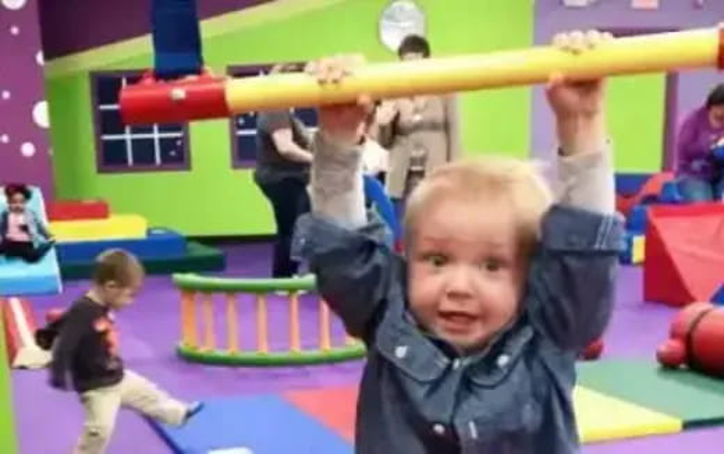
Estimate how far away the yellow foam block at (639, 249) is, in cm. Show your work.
Opposite edges: (638, 234), (637, 264)
Real size ~ 18.9 cm
Size in pixels = sqrt((638 - 637)**2 + (264 - 234)**2) = 30 px
Focal length ~ 1120 px
Depth = focal length * real size / size in pixels = 1120 * 18.9 / 30 = 705.6 cm
